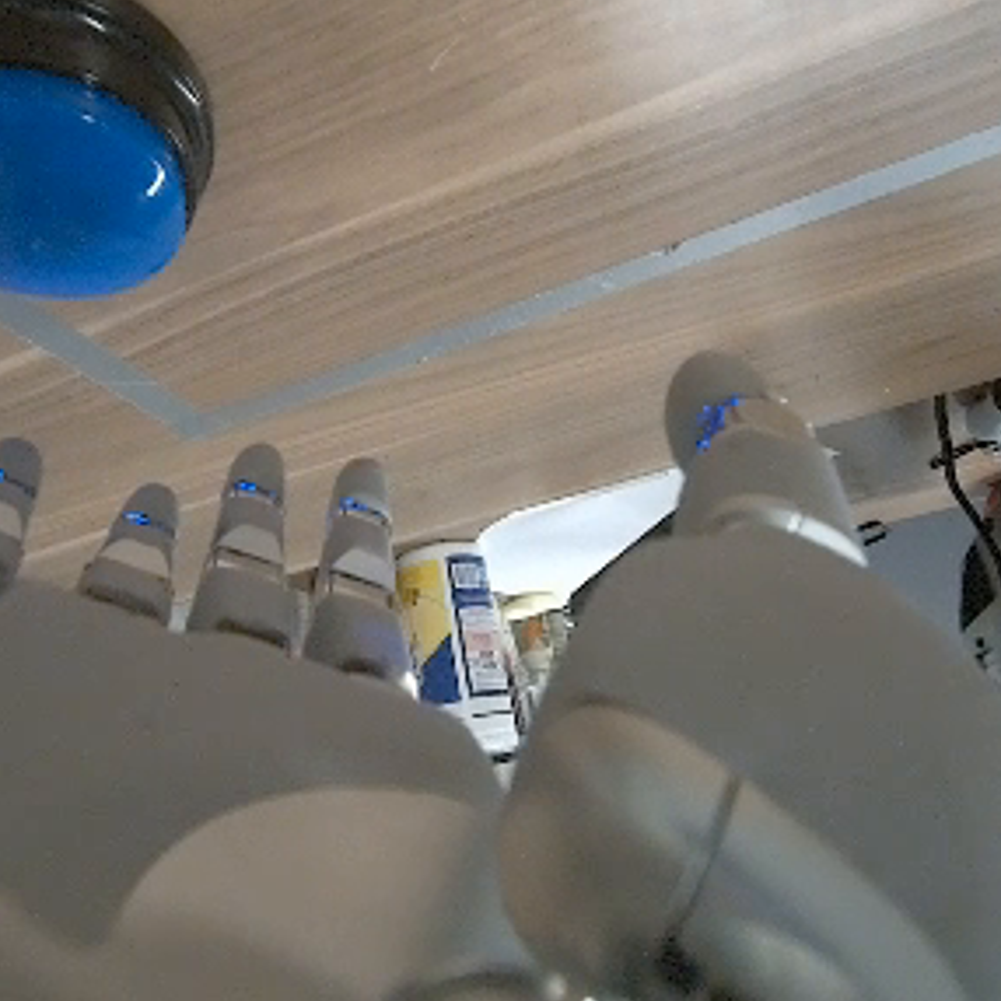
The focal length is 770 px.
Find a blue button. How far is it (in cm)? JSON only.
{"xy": [33, 180], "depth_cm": 18.6}
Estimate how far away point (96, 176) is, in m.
0.188
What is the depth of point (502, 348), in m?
0.357
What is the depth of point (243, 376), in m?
0.344
